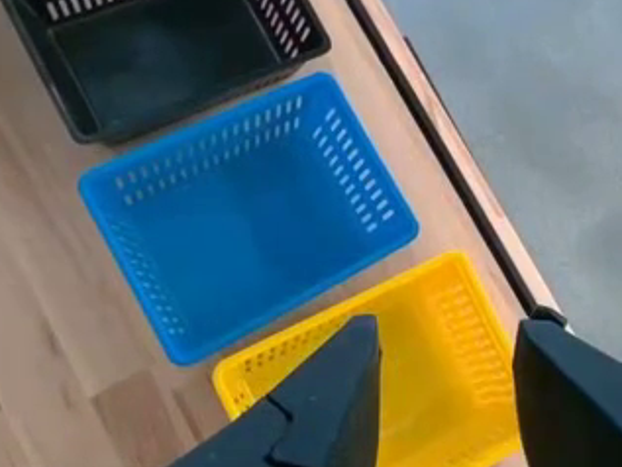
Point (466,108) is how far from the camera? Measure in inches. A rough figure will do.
50 in
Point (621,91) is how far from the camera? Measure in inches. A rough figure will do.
54 in
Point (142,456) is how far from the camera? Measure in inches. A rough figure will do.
16 in
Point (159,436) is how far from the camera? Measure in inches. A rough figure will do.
16 in
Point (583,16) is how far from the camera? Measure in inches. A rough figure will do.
54 in
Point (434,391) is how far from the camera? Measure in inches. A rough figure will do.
16 in
